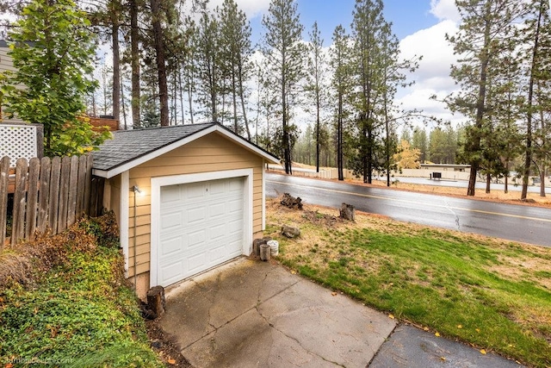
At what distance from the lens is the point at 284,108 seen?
81.3 ft

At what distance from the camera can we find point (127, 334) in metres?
2.96

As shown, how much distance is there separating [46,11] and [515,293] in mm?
10332

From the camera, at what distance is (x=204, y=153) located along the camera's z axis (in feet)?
18.5

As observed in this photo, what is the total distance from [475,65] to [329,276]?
17.7 metres

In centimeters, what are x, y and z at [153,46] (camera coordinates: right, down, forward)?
(-551, -623, 1188)

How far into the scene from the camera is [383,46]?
2017 centimetres

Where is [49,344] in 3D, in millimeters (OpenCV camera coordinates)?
(-2018, 1430, 2344)

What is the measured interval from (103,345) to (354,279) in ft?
15.2

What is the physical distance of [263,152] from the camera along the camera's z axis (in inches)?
262

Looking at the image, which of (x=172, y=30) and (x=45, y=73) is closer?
(x=45, y=73)

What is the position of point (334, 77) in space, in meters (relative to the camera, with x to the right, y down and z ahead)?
(5.22, -9.45, 23.23)

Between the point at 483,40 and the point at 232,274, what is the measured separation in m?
19.5

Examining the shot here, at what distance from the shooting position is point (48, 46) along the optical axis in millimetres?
4629

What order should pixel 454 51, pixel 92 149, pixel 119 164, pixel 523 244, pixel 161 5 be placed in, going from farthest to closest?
1. pixel 454 51
2. pixel 161 5
3. pixel 523 244
4. pixel 92 149
5. pixel 119 164

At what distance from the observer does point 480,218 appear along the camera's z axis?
11188mm

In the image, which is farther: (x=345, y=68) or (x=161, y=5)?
(x=345, y=68)

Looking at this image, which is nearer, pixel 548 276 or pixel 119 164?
pixel 119 164

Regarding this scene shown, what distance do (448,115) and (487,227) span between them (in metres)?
10.5

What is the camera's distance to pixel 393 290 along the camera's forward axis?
5.23 m

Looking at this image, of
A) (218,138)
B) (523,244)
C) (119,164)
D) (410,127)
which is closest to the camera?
(119,164)

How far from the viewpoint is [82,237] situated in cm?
403

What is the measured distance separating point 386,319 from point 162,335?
12.0 feet
